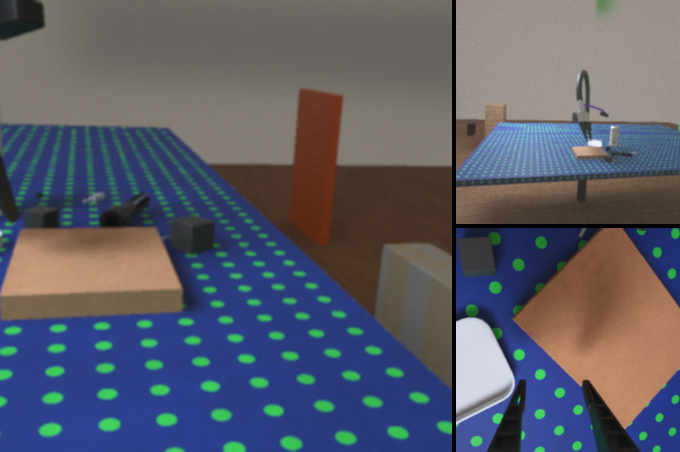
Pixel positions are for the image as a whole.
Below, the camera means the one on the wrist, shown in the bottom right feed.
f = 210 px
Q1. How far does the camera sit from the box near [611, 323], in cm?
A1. Approximately 21.3 cm

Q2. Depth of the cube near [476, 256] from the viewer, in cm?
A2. Approximately 15.7 cm

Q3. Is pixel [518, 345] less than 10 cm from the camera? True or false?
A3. False

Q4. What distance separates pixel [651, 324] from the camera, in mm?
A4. Approximately 229 mm

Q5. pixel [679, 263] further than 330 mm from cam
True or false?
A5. False

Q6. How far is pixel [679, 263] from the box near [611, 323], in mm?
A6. Approximately 120 mm

